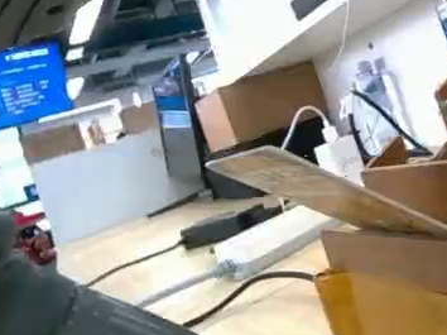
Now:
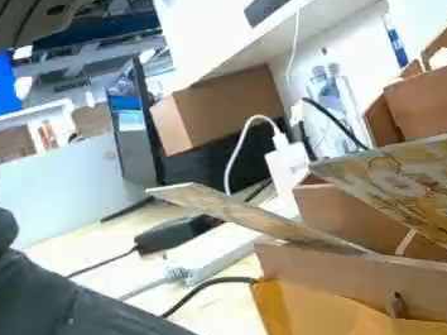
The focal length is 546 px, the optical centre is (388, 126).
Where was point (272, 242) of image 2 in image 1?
[342, 228]
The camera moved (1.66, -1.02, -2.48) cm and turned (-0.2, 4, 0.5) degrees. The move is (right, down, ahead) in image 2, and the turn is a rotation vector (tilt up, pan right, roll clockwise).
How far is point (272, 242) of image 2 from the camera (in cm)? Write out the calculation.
In image 1: (342, 228)
Lens distortion: small
With the camera's turn undone = (342, 228) rotated by (0.2, -4, -0.5) degrees = (304, 227)
Shift in x = 304 - 272 = 32 px
Pixels from centre = 304 - 388 = -84 px
Depth = (focal length * move right - pixels from centre * move ahead) / shift = (546 * 1.66 - (-84) * (-2.48)) / 32 = (906.36 - 208.32) / 32 = 698.04 / 32 = 21.8 cm
